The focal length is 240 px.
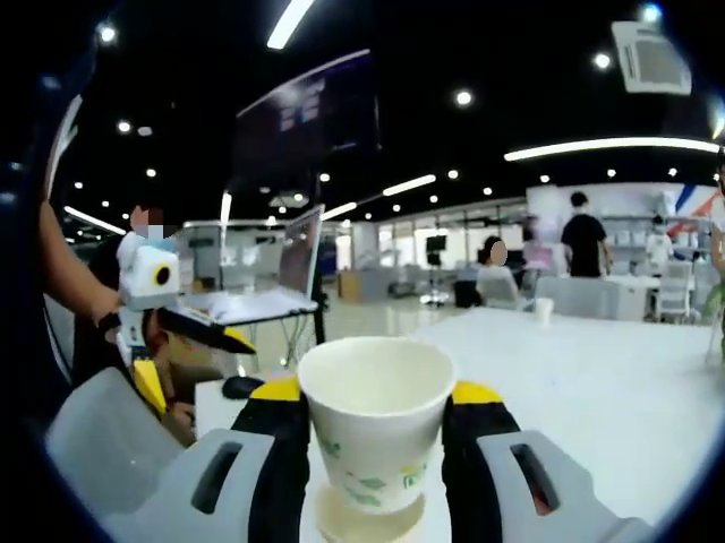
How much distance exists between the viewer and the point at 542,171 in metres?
4.054

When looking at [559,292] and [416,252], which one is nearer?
[559,292]

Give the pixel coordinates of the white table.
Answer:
(588, 396)

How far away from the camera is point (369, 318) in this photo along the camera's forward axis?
483.9 centimetres

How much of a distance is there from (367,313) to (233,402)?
15.844 ft

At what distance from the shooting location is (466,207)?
6297 mm

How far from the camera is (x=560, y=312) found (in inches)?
36.04

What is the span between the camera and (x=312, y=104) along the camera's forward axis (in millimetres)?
561

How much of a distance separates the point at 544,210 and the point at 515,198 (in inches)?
44.21

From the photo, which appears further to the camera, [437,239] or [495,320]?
[437,239]

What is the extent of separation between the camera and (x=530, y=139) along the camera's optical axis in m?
2.886

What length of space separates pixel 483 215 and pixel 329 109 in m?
6.537

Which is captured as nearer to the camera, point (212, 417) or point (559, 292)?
point (212, 417)

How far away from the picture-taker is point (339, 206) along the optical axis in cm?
666.2

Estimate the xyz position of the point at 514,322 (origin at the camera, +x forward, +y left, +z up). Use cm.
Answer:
(85.1, -57.8, -19.6)

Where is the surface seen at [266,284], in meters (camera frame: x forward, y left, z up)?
(7.140, 3.371, -0.302)

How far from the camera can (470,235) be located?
6.376 metres

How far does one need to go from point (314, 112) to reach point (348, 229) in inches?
251.07
